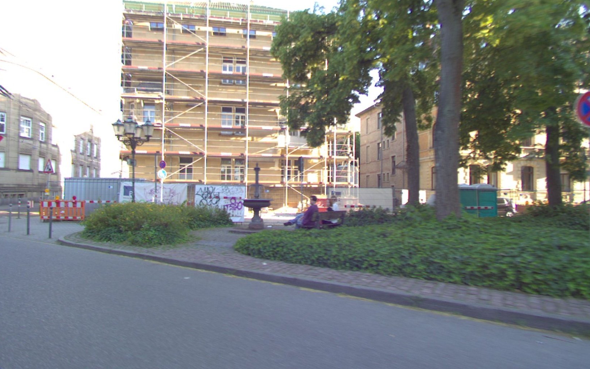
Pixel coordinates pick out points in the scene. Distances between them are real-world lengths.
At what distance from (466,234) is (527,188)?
31.9 metres

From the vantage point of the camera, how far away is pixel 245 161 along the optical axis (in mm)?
28090

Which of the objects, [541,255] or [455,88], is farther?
[455,88]

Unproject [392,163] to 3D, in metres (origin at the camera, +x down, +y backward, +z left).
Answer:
(-2.49, -44.70, -11.67)

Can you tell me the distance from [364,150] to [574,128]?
127 ft

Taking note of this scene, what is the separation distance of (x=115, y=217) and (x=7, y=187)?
37476mm

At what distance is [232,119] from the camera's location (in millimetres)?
28499

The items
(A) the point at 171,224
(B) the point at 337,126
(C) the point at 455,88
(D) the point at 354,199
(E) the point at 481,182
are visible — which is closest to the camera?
(C) the point at 455,88

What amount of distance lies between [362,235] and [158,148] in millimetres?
22481

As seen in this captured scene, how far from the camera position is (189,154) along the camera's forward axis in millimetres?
26095

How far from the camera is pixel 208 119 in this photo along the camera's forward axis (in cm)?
2798

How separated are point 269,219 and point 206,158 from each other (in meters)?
7.21

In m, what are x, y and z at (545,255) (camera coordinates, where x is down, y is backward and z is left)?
(1.09, -6.02, -3.94)

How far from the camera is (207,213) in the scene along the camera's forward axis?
571 inches

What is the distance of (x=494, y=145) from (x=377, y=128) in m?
33.9

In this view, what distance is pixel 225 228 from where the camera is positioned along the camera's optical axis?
13.9 meters

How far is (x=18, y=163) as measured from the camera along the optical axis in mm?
39004

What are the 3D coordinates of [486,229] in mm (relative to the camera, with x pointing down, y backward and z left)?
(883, -7712, -3891)

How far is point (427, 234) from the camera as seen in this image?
7376 millimetres

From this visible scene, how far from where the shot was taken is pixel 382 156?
154ft

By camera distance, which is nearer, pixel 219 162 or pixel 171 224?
pixel 171 224

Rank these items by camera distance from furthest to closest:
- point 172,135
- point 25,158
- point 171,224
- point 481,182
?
1. point 25,158
2. point 481,182
3. point 172,135
4. point 171,224
